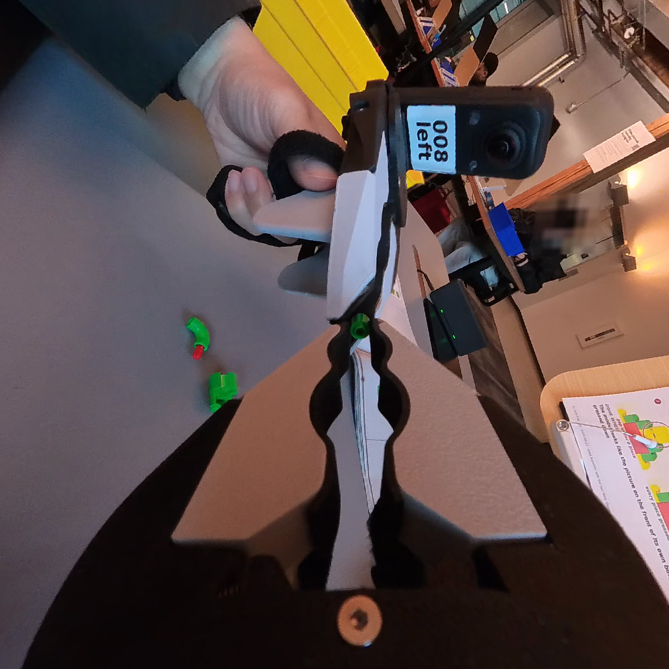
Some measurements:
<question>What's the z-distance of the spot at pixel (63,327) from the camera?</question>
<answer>0.187 meters.</answer>
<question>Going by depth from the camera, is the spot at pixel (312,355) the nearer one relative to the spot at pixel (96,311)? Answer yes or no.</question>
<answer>yes</answer>
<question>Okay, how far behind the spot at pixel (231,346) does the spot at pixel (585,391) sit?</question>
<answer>It's 0.176 meters deeper.</answer>
